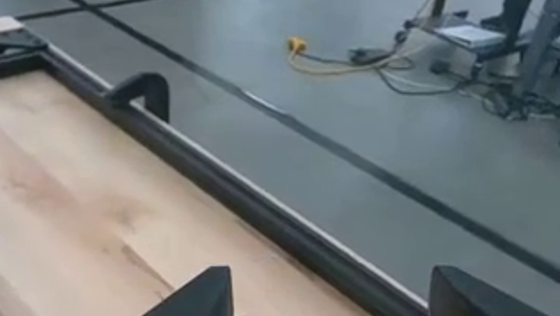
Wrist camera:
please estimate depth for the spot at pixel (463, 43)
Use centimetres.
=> That's 333.7 cm.
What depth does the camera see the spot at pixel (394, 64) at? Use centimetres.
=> 329.4 cm from the camera.
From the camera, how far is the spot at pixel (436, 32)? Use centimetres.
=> The spot at pixel (436, 32) sits about 343.8 cm away.
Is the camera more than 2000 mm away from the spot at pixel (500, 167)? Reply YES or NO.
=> YES.
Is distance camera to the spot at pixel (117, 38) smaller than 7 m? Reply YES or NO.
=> YES.
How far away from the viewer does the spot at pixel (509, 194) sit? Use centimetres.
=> Somewhere near 228.3 cm.
